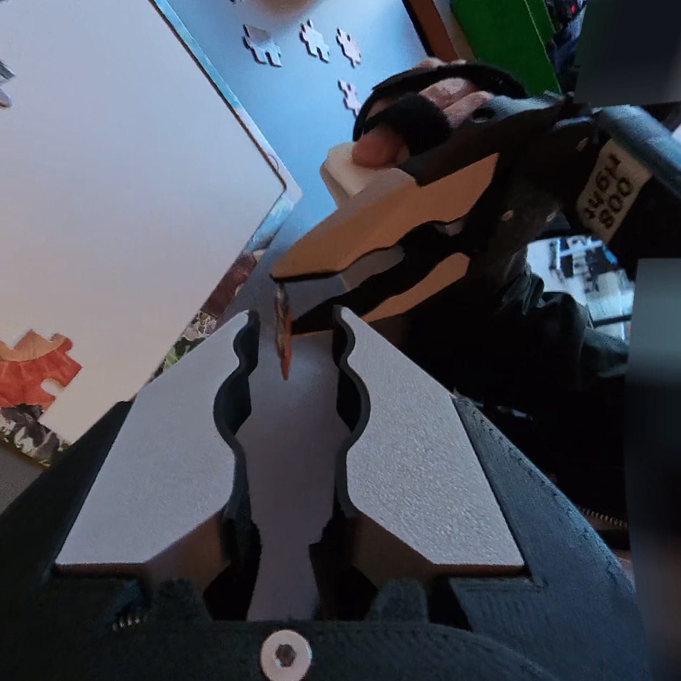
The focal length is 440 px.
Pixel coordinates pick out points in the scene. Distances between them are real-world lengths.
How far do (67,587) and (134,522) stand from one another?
0.040 ft

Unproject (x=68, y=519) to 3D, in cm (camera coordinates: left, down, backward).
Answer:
(4.4, 2.9, -6.5)

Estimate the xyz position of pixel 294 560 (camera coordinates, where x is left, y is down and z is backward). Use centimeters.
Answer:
(3.6, 16.0, -30.8)

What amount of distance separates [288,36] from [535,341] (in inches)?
14.97

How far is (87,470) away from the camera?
0.241 ft

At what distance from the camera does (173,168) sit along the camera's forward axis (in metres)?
0.293

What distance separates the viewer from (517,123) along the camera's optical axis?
18.1 centimetres

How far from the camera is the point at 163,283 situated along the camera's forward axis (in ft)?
0.882

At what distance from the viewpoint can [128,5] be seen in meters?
0.290

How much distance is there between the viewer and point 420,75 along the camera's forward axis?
21.7 centimetres

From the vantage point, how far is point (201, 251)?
0.297 metres

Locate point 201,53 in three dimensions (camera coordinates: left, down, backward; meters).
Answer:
(0.109, -0.218, -0.334)

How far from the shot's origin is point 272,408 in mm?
321

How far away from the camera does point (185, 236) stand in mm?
290

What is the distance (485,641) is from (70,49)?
1.107 ft

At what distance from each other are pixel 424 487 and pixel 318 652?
0.033 m
